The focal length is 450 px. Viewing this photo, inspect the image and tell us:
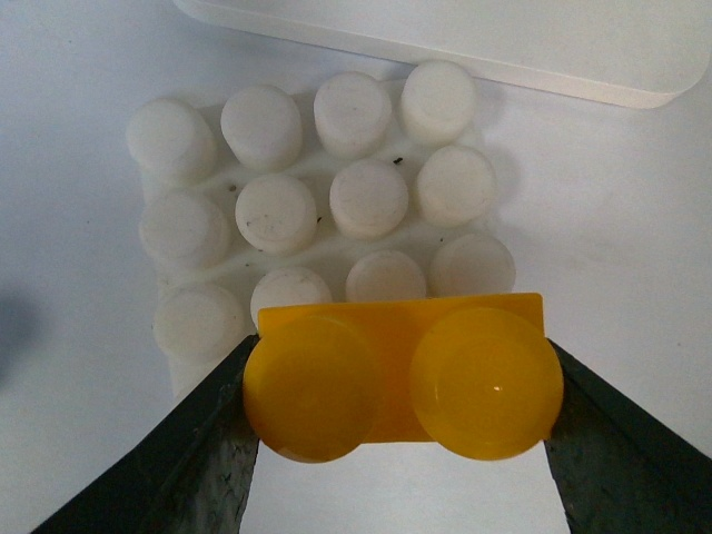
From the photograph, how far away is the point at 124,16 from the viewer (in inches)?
6.87

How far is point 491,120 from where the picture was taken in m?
0.182

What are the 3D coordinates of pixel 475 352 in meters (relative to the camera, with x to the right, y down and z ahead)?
(0.021, 0.014, 0.077)

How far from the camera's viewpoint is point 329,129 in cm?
14.9

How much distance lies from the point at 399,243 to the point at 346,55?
8.4 cm

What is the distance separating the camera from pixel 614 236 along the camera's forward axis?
18.1 centimetres

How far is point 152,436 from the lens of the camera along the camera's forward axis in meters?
0.069

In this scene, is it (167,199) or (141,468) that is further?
(167,199)

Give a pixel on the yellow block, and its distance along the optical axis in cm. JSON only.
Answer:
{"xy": [402, 378], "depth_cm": 9.0}

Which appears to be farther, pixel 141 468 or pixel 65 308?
pixel 65 308

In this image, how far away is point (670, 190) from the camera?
186mm

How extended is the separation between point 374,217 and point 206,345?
68mm

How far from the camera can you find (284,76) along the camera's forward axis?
0.582ft

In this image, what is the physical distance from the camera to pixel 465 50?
16.8 cm

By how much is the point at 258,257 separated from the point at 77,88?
0.323 feet

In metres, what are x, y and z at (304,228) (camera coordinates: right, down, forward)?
(-0.017, -0.015, 0.146)

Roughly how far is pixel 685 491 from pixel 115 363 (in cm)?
16.5

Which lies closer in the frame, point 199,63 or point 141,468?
point 141,468
